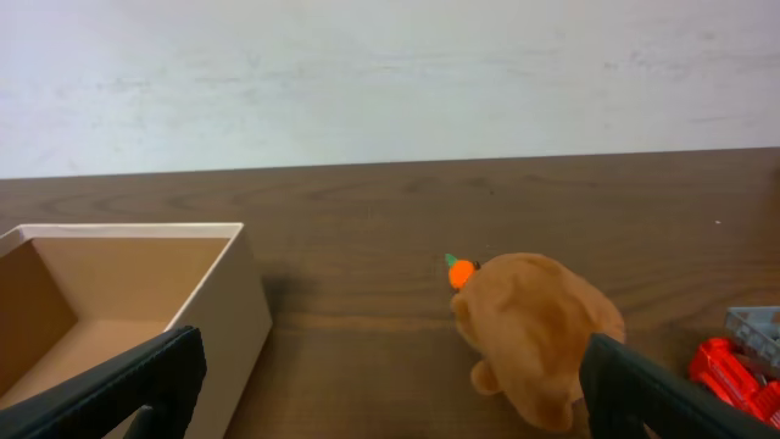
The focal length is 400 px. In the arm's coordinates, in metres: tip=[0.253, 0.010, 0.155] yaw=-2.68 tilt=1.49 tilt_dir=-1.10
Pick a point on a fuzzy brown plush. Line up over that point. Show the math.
Fuzzy brown plush: at (529, 310)
Spot straight below the gripper: below the image
Error right in the image ≈ 0.074 m
Error up in the image ≈ 0.110 m
Image right, in the arm's axes = (cos(yaw), sin(yaw)) = (cos(-2.68), sin(-2.68)) = (-0.895, -0.445)
Image up, in the arm's axes = (-sin(yaw), cos(yaw)) = (0.445, -0.895)
Move = error right · image right + error up · image up = 0.074 · (-0.895, -0.445) + 0.110 · (0.445, -0.895) = (-0.017, -0.131) m
Target = tip + move = (0.253, 0.010) + (-0.017, -0.131) = (0.236, -0.121) m
Length of the move = √((-0.017)² + (-0.131)²) = 0.132 m
Lined up already (within 0.02 m)? 0.132 ≥ 0.02, so no
